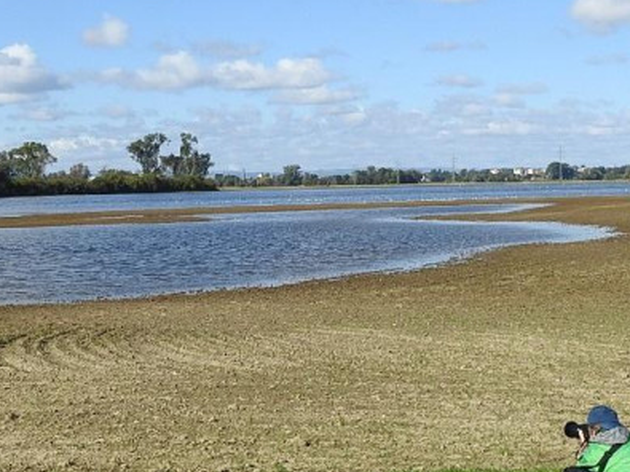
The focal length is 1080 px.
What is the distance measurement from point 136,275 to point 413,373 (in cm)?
1935

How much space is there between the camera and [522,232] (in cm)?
4751

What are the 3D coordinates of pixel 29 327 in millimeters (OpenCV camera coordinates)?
(-4806, 1545, 18157)

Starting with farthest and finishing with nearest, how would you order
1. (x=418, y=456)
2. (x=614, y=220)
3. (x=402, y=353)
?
(x=614, y=220) → (x=402, y=353) → (x=418, y=456)

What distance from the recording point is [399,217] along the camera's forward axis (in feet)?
213

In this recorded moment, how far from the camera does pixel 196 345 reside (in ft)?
51.7

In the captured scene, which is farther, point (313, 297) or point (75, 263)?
point (75, 263)

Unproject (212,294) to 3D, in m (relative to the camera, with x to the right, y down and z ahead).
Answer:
(-2.37, 1.35, 25.07)

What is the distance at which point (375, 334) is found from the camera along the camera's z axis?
16.5 metres

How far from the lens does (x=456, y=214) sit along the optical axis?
67.6 m

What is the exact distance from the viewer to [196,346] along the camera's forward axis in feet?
51.2

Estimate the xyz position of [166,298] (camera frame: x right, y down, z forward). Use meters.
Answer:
(-3.32, 1.41, 24.20)

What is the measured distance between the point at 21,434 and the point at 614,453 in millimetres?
5645

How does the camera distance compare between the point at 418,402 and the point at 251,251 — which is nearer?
the point at 418,402

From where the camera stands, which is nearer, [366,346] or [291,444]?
[291,444]

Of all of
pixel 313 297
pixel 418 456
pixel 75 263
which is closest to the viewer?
pixel 418 456

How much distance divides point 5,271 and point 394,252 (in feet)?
42.4

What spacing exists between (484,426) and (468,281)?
15648 mm

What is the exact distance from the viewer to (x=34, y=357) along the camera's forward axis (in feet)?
49.3

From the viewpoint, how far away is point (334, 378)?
41.9ft

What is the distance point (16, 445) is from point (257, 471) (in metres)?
2.54

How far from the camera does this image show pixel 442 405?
1103 cm

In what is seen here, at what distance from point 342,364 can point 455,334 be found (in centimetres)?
303
